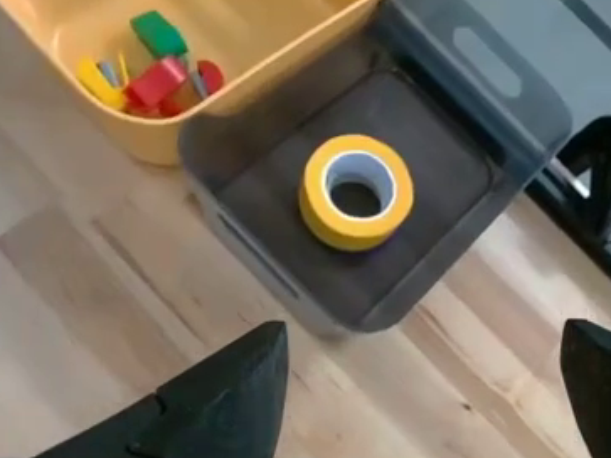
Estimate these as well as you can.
From where the picture was taken, the yellow tape roll located at (x=357, y=192) is about 32.9 cm away.
Straight-line distance, the yellow tape roll located at (x=357, y=192) to point (x=233, y=386): 25.8 cm.
Taking depth into account, point (x=244, y=111) and point (x=174, y=362) are 14.5 cm apart.
Measured in 3D, the distance from point (x=534, y=12) to point (x=470, y=172) is 153.4 cm.
The image puts point (x=244, y=111) at a depth of 31.7 cm.
